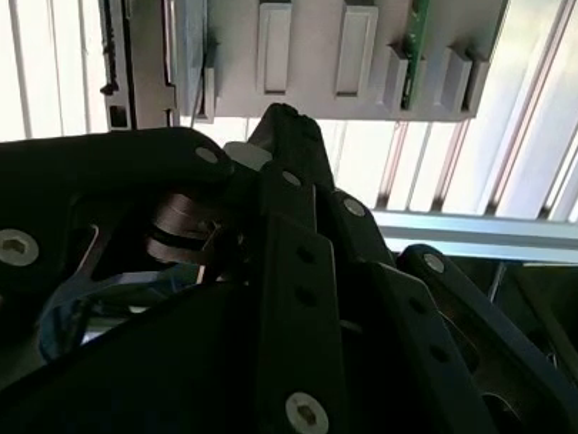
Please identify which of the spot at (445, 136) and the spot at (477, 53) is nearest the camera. the spot at (477, 53)
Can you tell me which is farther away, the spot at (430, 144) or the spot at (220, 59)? the spot at (430, 144)
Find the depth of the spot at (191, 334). 8.1 cm
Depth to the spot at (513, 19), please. 32.9 cm
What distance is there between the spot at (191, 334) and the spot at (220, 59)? 26.6 cm
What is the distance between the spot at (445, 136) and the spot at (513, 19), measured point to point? 8.1 cm
